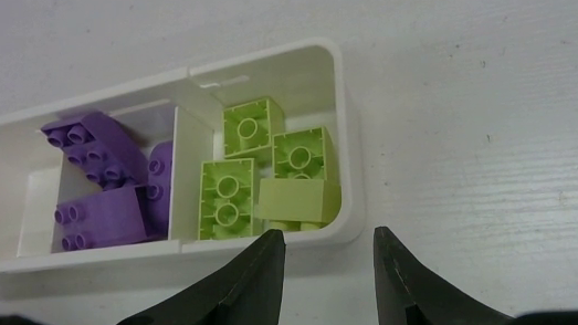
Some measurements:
the lime-green brick at (x=251, y=123) left or right of hand ... Left
the white three-compartment tray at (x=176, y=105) left or right of hand ... Left
gripper advance to level with the lime-green brick at (x=251, y=123) ... 0.110 m
forward end effector travel left to the white three-compartment tray ... 0.116 m
